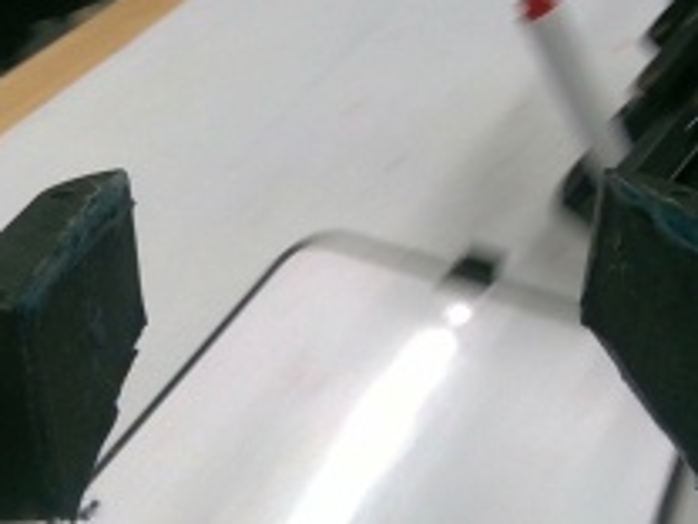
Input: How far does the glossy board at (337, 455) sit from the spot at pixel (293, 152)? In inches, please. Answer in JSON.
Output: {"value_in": 6.7}
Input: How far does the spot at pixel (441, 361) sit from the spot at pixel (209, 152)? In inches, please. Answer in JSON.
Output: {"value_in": 6.9}
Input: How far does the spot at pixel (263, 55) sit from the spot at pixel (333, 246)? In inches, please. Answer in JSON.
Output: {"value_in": 7.1}
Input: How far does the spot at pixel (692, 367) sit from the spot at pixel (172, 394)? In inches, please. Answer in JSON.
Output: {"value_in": 7.7}
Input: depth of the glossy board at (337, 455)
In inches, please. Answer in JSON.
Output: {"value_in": 8.9}
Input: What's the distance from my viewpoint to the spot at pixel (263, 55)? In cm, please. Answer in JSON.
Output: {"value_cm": 42.6}
